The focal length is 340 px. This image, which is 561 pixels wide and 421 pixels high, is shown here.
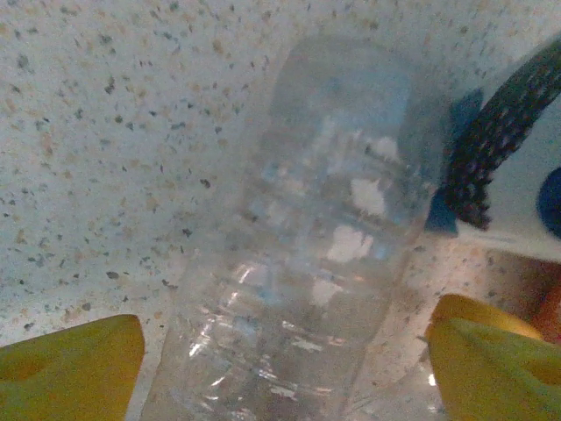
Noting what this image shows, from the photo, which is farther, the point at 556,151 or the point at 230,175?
the point at 230,175

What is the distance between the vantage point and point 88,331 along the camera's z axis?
3.13 inches

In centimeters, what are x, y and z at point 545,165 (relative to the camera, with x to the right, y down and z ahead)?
(5.5, -0.9, 7.0)

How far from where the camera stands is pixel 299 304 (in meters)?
0.122

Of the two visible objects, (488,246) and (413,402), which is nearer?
(488,246)

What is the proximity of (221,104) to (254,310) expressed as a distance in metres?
0.076

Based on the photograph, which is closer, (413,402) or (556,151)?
(556,151)

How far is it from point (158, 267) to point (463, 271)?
0.393ft

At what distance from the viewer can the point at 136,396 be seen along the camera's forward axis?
0.378ft

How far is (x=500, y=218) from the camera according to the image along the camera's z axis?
0.086 m

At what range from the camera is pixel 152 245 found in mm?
118

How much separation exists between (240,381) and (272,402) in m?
0.014

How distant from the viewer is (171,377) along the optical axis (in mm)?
118

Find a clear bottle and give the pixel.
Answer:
(307, 228)

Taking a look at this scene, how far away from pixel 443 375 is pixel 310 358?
0.170 feet

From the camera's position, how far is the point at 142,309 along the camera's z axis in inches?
4.59

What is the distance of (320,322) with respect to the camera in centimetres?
12.5

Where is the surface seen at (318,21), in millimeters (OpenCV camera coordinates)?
(15, -74, 133)
